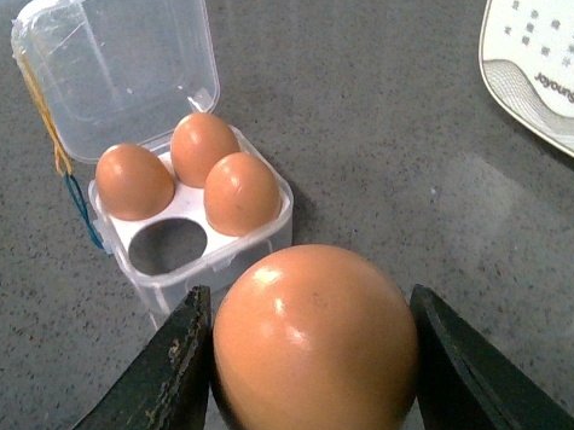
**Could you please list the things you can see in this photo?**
There are brown eggs, a small white holder with a clear lid, part of a white object with holes, and black gripper fingers on a dark speckled surface.

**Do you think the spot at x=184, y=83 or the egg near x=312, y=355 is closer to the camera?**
egg near x=312, y=355

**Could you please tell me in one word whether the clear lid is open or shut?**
Open

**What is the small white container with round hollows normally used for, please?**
It is normally used for holding and protecting eggs.

